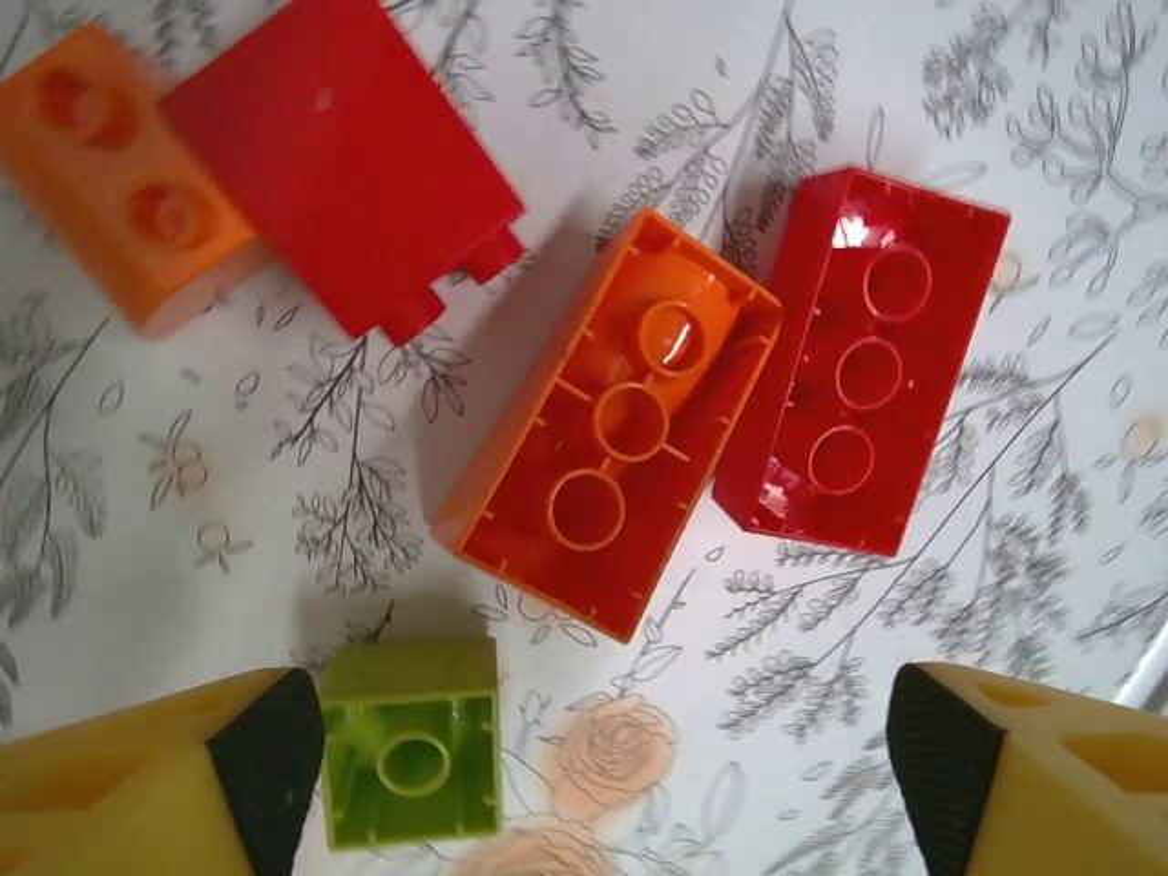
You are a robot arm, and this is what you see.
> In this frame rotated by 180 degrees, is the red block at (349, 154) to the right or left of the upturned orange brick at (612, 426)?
right
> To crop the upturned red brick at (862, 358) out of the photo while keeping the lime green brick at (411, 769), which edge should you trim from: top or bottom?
top
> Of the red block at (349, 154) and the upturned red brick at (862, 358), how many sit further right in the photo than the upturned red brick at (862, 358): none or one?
none
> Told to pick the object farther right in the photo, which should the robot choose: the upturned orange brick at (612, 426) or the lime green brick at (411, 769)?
the upturned orange brick
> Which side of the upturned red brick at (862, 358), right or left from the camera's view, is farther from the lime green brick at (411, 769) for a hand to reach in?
right
